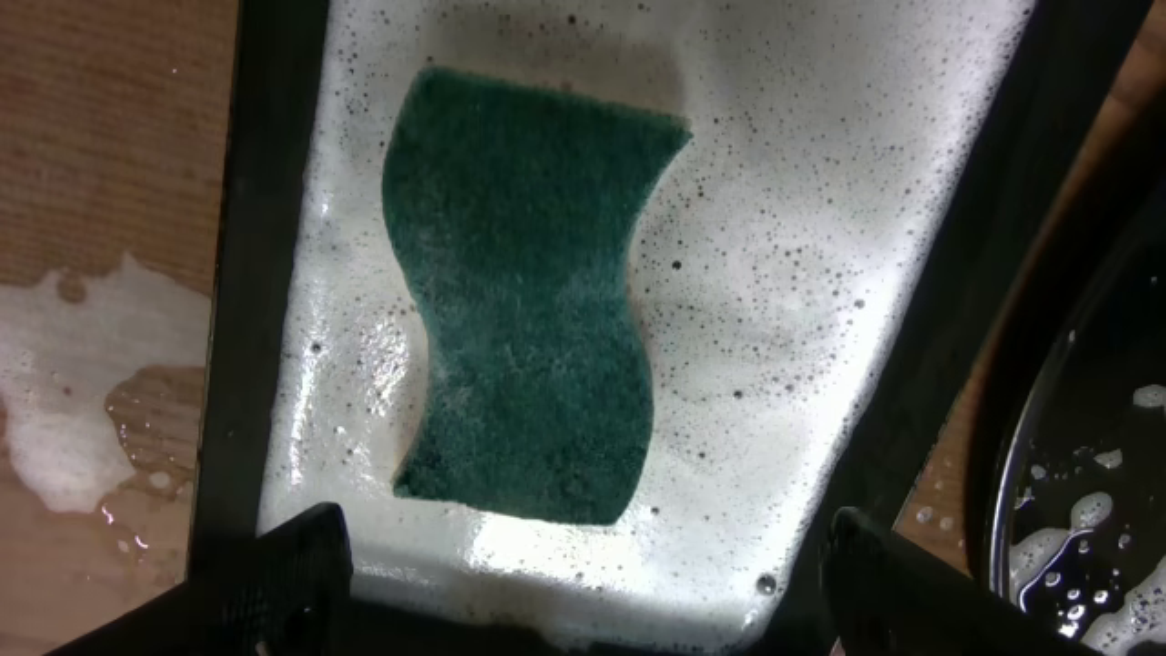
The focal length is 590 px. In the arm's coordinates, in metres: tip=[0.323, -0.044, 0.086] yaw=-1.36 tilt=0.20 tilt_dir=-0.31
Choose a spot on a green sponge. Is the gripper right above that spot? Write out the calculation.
Green sponge: pixel (531, 312)
Spot straight below the gripper: (557, 363)
Gap right in the picture ≈ -0.008 m
Gap up in the picture ≈ 0.016 m
Picture right, in the arm's axes = (cos(yaw), sin(yaw)) = (cos(-1.36), sin(-1.36)) = (0.209, -0.978)
Picture up, in the arm's axes = (-sin(yaw), cos(yaw)) = (0.978, 0.209)
Move = gap right * picture right + gap up * picture up = -0.008 * (0.209, -0.978) + 0.016 * (0.978, 0.209) = (0.014, 0.011) m
Goal = tip + move = (0.323, -0.044) + (0.014, 0.011) = (0.337, -0.033) m
Length of the move = sqrt(0.014^2 + 0.011^2) = 0.018 m
Lined up (within 0.02 m)? 0.018 < 0.02, so yes
